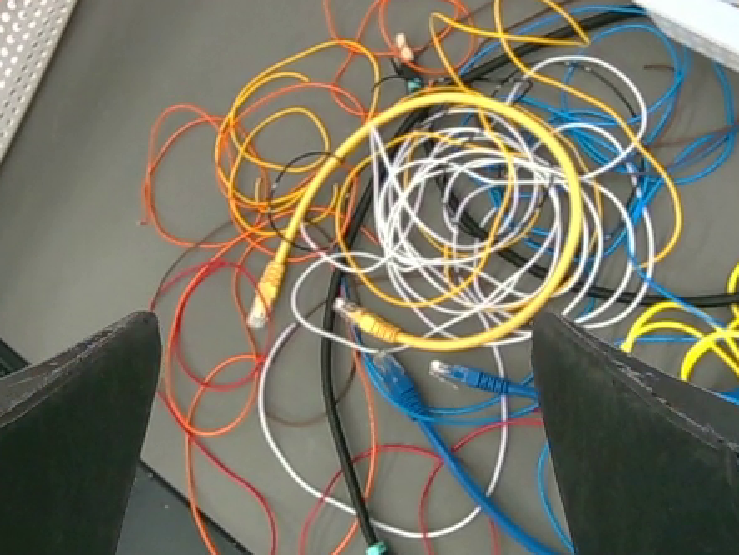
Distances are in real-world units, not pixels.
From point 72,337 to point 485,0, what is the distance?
0.38 m

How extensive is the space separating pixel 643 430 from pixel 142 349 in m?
0.10

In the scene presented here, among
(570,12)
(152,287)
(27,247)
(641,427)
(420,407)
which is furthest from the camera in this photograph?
(27,247)

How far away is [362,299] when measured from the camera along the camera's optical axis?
40.4cm

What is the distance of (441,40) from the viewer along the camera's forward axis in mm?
438

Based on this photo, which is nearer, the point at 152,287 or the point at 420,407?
the point at 420,407

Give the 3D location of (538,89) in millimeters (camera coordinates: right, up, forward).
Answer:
(106, 118, 404)

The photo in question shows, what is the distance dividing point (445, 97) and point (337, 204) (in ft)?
0.32

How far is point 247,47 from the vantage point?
49.3 centimetres

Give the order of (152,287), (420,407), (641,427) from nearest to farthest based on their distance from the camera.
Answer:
1. (641,427)
2. (420,407)
3. (152,287)

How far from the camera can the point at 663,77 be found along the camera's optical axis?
38.3 centimetres

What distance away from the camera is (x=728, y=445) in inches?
3.04

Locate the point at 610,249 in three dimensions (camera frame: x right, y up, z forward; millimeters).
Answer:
(133, 16, 361)

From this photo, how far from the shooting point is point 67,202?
0.51 metres

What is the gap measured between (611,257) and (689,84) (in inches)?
4.59

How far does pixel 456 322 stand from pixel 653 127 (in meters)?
0.16

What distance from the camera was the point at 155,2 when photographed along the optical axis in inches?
21.27

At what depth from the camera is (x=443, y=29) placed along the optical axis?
44.1cm

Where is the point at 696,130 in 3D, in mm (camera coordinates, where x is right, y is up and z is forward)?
(187, 84, 369)

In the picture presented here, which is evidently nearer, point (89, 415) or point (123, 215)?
point (89, 415)

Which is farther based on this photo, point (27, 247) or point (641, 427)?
point (27, 247)

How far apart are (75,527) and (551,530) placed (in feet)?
0.94

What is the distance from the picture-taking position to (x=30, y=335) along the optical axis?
481 millimetres
